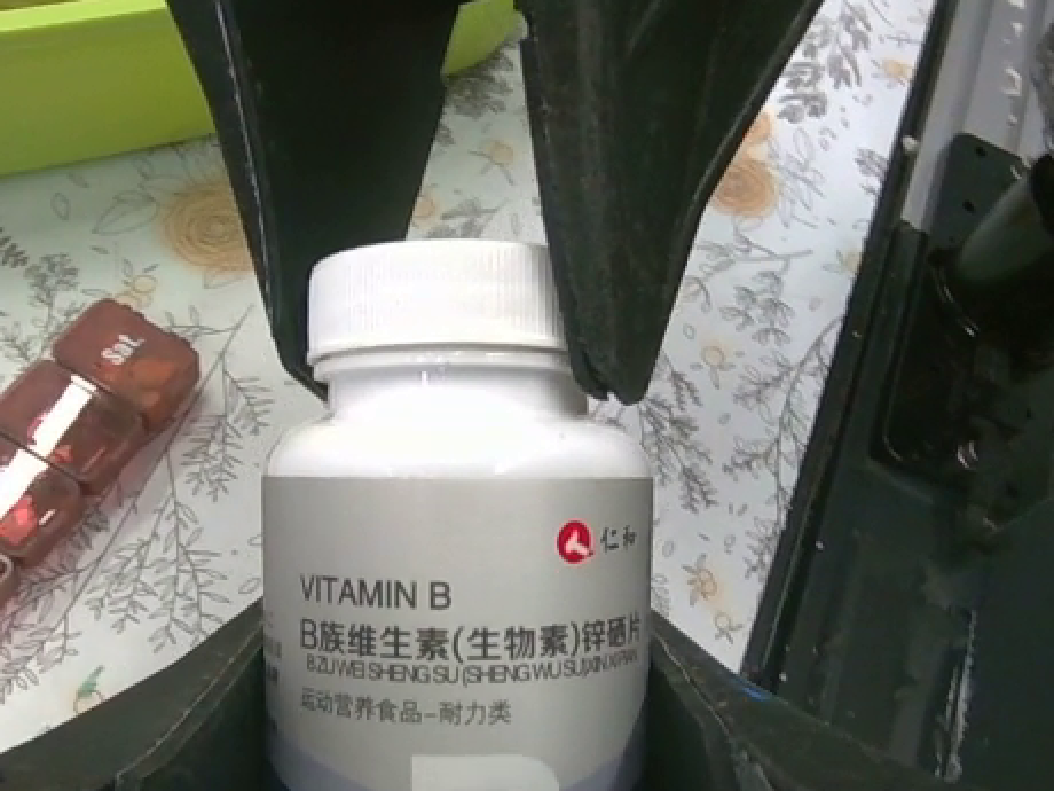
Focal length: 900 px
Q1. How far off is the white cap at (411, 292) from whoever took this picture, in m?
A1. 0.098 m from the camera.

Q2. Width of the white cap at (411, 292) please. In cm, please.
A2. I'd estimate 1.1 cm.

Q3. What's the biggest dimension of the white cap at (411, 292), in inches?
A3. Around 1.1 in long.

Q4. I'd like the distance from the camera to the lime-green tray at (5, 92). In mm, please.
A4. Roughly 277 mm.

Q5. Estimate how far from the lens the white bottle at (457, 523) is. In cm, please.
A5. Roughly 9.3 cm from the viewpoint.

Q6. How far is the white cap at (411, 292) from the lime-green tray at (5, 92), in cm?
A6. Looks like 24.9 cm.

